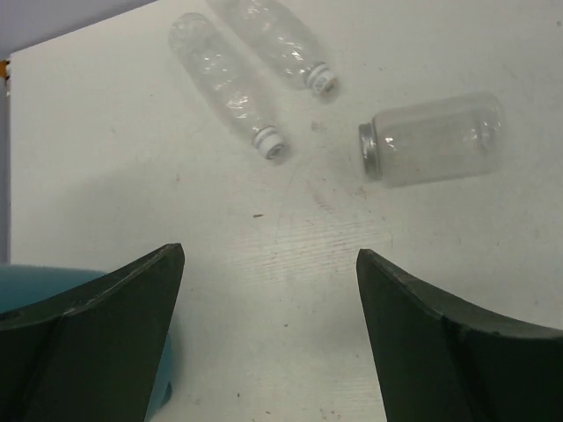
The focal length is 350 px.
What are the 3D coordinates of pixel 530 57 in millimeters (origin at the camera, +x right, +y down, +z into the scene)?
(270, -170, 369)

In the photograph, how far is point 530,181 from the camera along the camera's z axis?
13.83 inches

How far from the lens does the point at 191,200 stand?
1.463 ft

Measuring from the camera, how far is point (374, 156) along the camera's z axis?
0.40 metres

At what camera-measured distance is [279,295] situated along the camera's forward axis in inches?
15.70

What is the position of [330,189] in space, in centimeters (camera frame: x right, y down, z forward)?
(5.9, -3.0, 40.2)

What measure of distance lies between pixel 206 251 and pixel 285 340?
14.3 centimetres

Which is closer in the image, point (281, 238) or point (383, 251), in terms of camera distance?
point (383, 251)

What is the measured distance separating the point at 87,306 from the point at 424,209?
356 mm

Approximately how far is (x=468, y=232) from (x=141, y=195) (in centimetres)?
40.1

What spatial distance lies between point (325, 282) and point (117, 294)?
0.31 metres

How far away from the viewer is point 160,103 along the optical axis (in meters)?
0.48

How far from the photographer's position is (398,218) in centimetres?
37.9

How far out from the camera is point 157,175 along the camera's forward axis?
46.5 cm

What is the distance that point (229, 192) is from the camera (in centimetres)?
43.4

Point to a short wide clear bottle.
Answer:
(435, 139)

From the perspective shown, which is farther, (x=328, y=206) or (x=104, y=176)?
(x=104, y=176)
